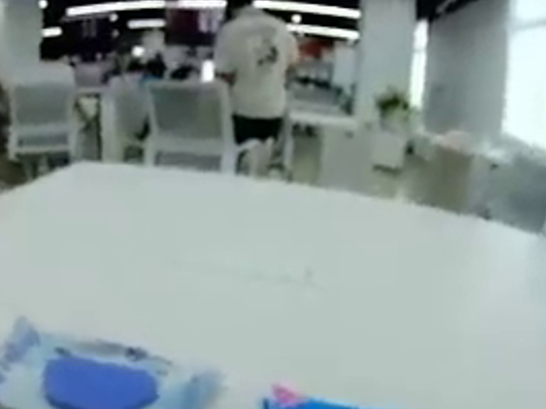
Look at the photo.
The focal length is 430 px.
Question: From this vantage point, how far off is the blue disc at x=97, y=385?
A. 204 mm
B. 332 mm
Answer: B

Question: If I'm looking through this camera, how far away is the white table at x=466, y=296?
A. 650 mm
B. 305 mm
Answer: A

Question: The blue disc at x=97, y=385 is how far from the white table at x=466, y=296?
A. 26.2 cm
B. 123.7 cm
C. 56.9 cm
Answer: C

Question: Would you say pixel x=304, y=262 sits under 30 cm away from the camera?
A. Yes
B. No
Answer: B

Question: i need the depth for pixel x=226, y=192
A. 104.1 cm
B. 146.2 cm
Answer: A

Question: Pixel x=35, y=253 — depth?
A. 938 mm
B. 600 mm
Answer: B

